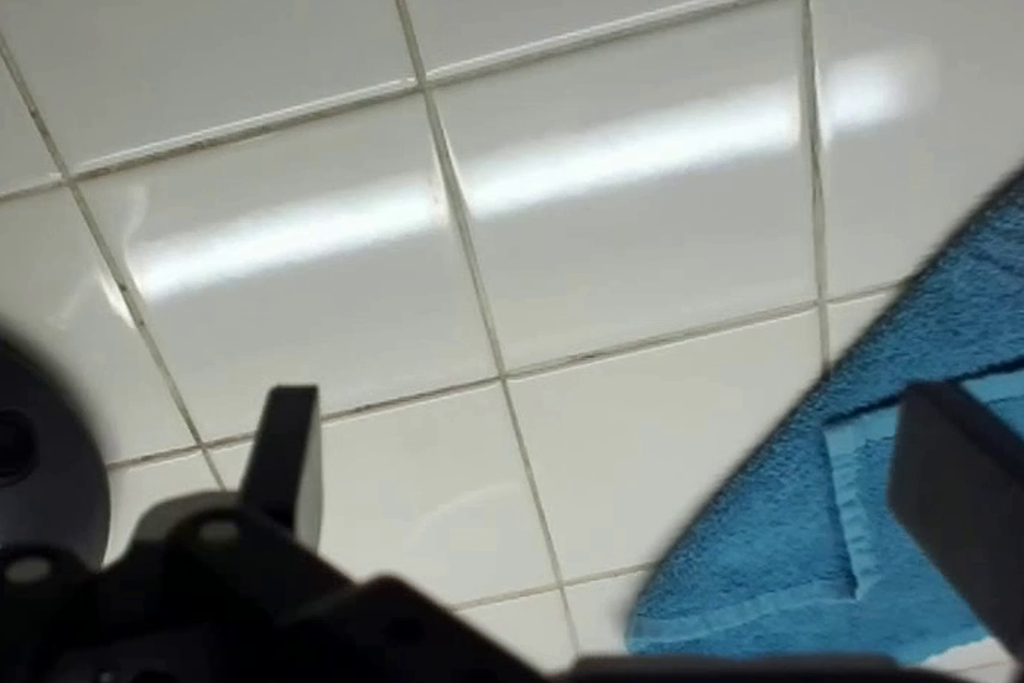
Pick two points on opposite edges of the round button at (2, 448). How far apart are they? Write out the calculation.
Real size ≈ 2.4 cm
Edge pixels: (2, 411), (2, 485)
Apparent size = 485 - 411 = 74 px
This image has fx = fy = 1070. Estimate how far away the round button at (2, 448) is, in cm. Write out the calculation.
Depth = focal length * real size / apparent size = 1070 * 2.4 / 74 = 34.7 cm
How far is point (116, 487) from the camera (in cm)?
39.9
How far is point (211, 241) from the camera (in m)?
0.341
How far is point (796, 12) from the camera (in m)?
0.303
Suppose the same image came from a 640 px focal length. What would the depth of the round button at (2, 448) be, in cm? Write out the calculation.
Depth = focal length * real size / apparent size = 640 * 2.4 / 74 = 20.8 cm
